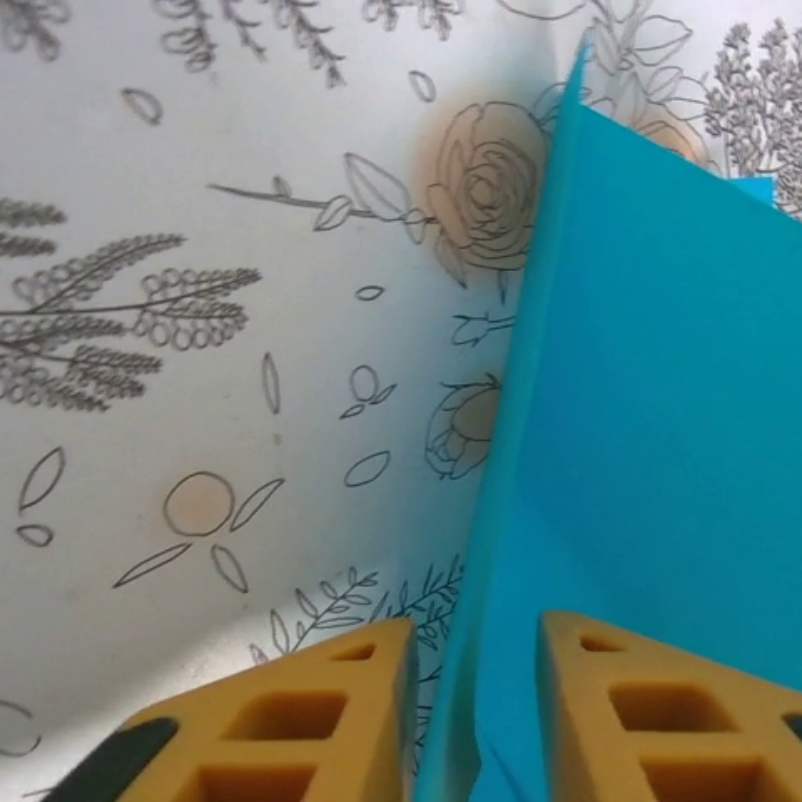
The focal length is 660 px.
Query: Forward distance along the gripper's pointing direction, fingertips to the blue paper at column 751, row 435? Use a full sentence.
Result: Depth-wise, along the approach, the blue paper at column 751, row 435 lies in front of the fingers by 1.3 centimetres.
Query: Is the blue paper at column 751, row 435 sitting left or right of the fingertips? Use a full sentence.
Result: Measured against the claw, the blue paper at column 751, row 435 lies right.
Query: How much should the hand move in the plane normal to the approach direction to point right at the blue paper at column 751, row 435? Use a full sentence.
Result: The in-plane displacement from the gripper axis to the blue paper at column 751, row 435 amounts to 3.9 centimetres to the right and 2.8 centimetres up.
